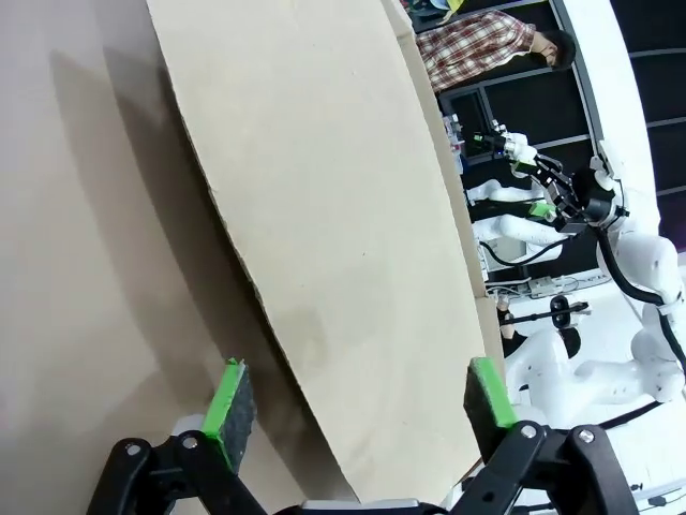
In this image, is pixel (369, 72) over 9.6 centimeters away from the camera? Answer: Yep
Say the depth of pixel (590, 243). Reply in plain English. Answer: 419.0 centimeters or so.
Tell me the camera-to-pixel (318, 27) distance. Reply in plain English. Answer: Somewhere near 15.7 centimeters.
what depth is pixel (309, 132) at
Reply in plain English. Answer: 15.6 centimeters or so.
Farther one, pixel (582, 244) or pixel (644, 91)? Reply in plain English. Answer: I'd go with pixel (582, 244).
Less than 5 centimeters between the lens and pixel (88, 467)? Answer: Nope
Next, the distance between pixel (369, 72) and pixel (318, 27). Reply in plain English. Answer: Around 3.4 centimeters, point to point.
